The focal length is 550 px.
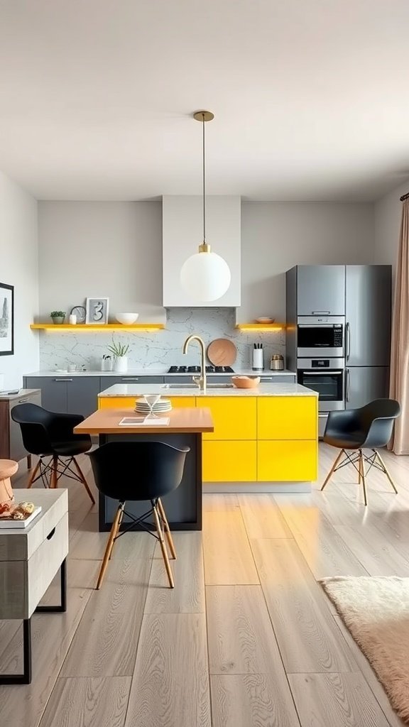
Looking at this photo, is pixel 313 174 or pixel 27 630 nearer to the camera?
pixel 27 630

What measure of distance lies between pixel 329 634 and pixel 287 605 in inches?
11.0

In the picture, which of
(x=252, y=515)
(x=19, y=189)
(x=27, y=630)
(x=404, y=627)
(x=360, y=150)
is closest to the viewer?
(x=27, y=630)

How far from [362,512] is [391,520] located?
23 cm

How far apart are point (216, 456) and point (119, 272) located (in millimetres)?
3234

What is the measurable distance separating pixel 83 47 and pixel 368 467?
4.12m

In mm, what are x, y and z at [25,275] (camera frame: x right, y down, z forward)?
(-2004, -980, 6098)

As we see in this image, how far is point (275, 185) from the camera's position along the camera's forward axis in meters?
5.94

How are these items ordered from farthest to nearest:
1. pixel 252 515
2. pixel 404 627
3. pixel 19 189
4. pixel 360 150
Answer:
pixel 19 189 > pixel 360 150 > pixel 252 515 > pixel 404 627

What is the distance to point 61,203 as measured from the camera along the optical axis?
6.56 meters

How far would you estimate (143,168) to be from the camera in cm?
529

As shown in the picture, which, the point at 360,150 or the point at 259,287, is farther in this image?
the point at 259,287

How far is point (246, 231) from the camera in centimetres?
668

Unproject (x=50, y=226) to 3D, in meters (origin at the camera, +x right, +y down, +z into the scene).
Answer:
(-1.86, -1.65, 6.57)

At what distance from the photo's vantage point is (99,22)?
2.85 m

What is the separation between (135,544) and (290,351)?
11.9 ft

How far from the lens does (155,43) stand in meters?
3.04

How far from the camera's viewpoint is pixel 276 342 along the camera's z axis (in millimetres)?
6730

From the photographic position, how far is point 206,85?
11.6ft

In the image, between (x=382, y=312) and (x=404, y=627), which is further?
(x=382, y=312)

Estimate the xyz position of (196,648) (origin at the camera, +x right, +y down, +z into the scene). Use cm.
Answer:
(-3, 113, 216)

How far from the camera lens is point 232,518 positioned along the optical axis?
3.69 metres

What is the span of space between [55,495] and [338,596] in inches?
54.4
